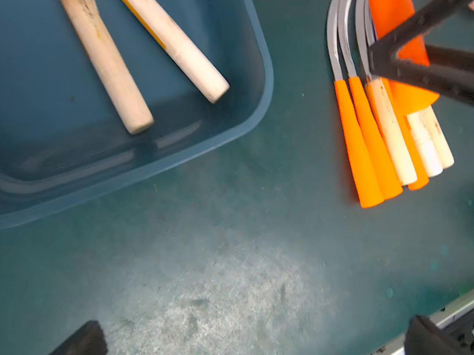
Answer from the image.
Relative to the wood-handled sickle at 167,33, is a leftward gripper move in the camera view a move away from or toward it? toward
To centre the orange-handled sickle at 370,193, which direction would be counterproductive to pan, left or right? left
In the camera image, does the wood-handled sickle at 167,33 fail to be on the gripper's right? yes
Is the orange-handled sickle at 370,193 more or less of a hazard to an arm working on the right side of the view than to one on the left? more
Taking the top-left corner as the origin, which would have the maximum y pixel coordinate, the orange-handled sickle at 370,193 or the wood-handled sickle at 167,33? the orange-handled sickle
